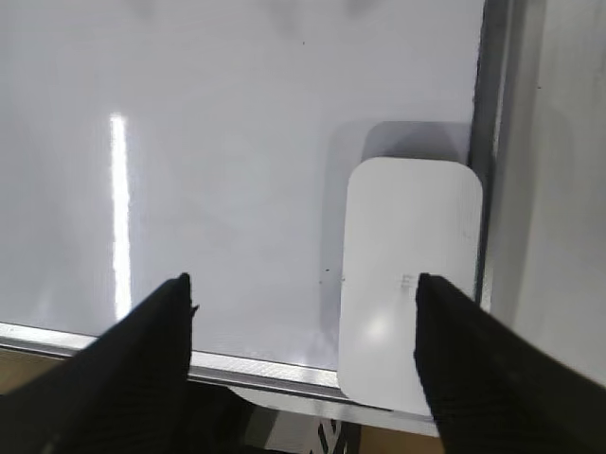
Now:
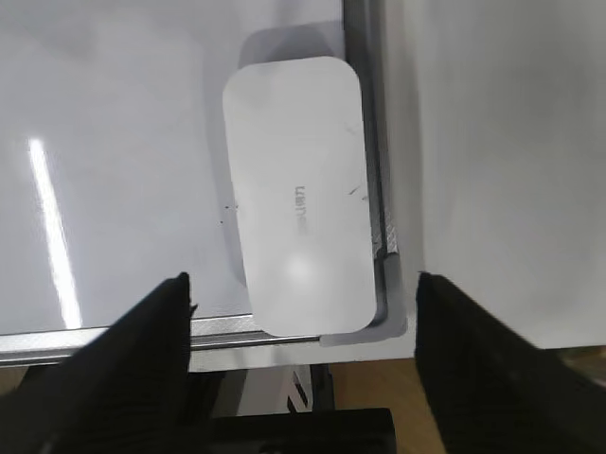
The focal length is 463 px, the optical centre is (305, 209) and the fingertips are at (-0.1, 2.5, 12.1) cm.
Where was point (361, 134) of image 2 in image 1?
[475, 241]
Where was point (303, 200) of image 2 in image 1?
[407, 288]
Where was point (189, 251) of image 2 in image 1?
[286, 302]
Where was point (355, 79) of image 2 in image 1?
[477, 190]
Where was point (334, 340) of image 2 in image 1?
[408, 416]
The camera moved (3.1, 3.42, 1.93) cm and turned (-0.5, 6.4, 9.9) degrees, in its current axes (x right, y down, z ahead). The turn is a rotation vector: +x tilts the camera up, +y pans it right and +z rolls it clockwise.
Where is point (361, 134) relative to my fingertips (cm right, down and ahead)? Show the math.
Same point in image 1: (475, 241)
Lens distortion: small
Without the rotation = (475, 241) rotated by (0.5, -6.4, -9.9) degrees = (421, 212)
Parallax in y = 212 - 134 = 78 px
Pixels from centre = 212 - 209 = 3 px
Depth = (focal length * move down - pixels from centre * move ahead) / parallax = (463 * 3.42 - 3 * 1.93) / 78 = (1583.46 - 5.79) / 78 = 1577.67 / 78 = 20.2 cm
Right of the camera = (x - centre x) * depth / focal length = (361 - 305) * 20.2 / 463 = 2.4 cm
Down from the camera = (y - centre y) * depth / focal length = (134 - 209) * 20.2 / 463 = -3.3 cm
From the fingertips = (right, down, depth) - fingertips = (2.4, -3.3, 20.2) - (-0.1, 2.5, 12.1) = (2.5, -5.8, 8.1) cm
Between the fingers? no
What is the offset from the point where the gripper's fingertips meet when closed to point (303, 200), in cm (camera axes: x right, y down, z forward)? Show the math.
Same point in image 1: (407, 288)
Lens distortion: small
Without the rotation = (407, 288) rotated by (0.5, -6.4, -9.9) degrees = (365, 268)
Parallax in y = 268 - 200 = 68 px
Pixels from centre = 268 - 209 = 59 px
Depth = (focal length * move down - pixels from centre * move ahead) / parallax = (463 * 3.42 - 59 * 1.93) / 68 = (1583.46 - 113.87) / 68 = 1469.59 / 68 = 21.6 cm
Right of the camera = (x - centre x) * depth / focal length = (303 - 305) * 21.6 / 463 = -0.1 cm
Down from the camera = (y - centre y) * depth / focal length = (200 - 209) * 21.6 / 463 = -0.4 cm
From the fingertips = (right, down, depth) - fingertips = (-0.1, -0.4, 21.6) - (-0.1, 2.5, 12.1) = (0.0, -2.9, 9.5) cm
Between the fingers? no
